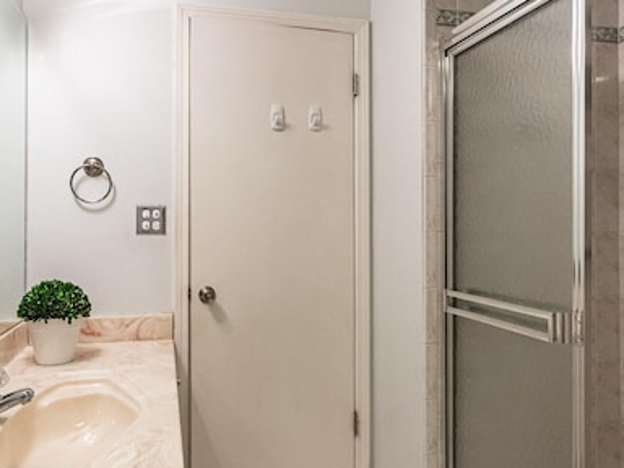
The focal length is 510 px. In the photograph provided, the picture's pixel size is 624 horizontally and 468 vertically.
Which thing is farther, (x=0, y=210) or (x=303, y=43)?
(x=303, y=43)

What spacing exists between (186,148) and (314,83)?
61 centimetres

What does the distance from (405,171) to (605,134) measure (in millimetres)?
842

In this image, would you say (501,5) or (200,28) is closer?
(501,5)

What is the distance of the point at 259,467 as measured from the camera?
2.14m

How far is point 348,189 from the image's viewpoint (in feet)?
7.29

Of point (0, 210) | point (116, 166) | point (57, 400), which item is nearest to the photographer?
point (57, 400)

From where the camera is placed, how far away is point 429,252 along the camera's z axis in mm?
1818

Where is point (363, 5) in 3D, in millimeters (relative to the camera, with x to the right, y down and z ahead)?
(225, -1010, 2241)

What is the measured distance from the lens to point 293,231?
7.11ft

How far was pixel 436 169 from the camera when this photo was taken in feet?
5.96

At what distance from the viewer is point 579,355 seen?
1267mm

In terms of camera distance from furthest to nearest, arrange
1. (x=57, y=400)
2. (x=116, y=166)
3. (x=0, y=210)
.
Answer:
(x=116, y=166) → (x=0, y=210) → (x=57, y=400)

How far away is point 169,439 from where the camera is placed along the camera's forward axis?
41.9 inches

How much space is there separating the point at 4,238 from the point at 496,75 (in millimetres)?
1685

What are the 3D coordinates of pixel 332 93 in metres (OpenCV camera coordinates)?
(0.09, -0.61, 2.20)

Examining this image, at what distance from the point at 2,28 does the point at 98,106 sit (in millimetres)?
399

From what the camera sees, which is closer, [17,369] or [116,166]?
[17,369]

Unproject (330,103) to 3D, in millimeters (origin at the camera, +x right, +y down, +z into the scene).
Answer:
(79, -566, 2195)

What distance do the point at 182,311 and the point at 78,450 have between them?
77 centimetres

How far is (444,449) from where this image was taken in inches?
71.9

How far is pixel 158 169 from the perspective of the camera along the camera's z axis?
2044mm

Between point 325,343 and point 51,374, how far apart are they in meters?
1.07
